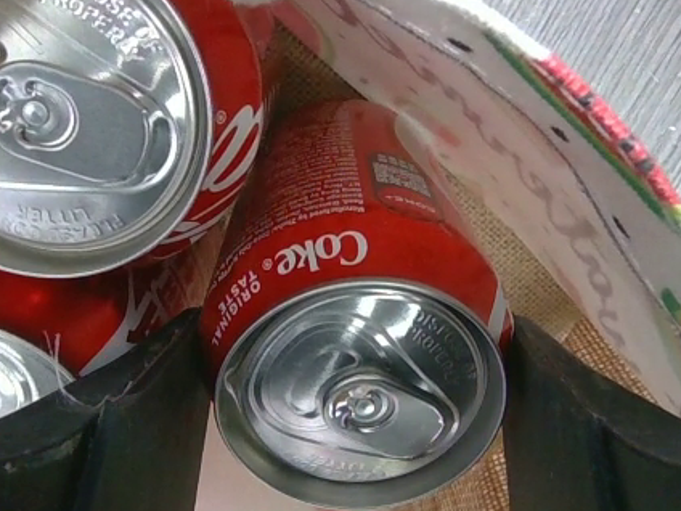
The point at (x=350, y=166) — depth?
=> 12.6 cm
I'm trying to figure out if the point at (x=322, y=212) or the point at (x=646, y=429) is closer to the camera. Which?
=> the point at (x=646, y=429)
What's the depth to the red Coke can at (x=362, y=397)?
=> 11.0 cm
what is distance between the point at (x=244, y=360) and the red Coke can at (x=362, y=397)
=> 2.1 cm
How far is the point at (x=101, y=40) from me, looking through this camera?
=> 9.3 cm
